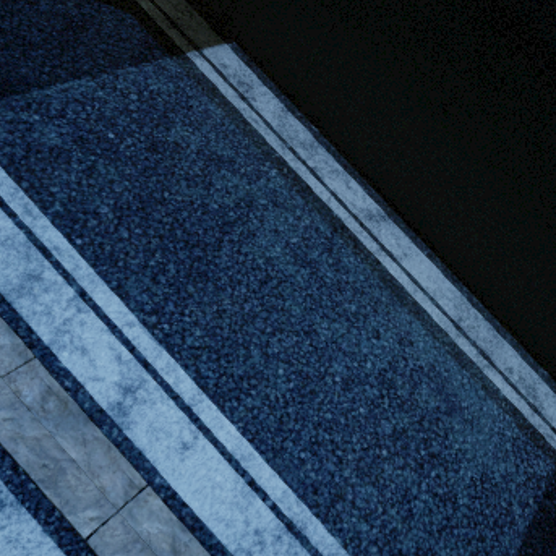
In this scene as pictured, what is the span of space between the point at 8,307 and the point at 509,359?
17.5 feet

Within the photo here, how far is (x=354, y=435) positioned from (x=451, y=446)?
3.75 ft

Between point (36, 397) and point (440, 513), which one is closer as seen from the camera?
point (36, 397)

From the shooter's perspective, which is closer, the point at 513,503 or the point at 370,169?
the point at 513,503

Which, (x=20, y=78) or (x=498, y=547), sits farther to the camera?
(x=20, y=78)

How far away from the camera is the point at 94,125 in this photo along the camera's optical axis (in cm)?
532

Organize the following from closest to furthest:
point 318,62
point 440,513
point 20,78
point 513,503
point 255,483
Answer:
point 255,483 < point 440,513 < point 513,503 < point 20,78 < point 318,62

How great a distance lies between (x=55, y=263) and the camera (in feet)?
14.1

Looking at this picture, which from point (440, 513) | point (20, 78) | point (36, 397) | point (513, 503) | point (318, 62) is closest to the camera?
point (36, 397)

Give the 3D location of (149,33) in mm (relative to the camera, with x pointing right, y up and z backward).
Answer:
(-1478, 2764, -6486)

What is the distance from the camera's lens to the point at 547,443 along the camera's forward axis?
18.3ft

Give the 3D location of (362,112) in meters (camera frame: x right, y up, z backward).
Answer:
(0.99, 1.87, -6.42)

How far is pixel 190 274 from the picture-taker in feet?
15.7

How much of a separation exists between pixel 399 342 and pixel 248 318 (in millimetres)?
1726

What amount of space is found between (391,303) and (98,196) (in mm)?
3181

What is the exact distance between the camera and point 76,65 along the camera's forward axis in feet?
18.6

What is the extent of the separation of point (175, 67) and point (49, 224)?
2798 mm

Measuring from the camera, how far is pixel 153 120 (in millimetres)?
5706

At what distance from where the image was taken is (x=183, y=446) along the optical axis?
152 inches

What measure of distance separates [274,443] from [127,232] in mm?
2287

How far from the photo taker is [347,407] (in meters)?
4.72

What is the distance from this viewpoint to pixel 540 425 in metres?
5.70

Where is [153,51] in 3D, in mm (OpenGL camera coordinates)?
(-1413, 2512, -6333)
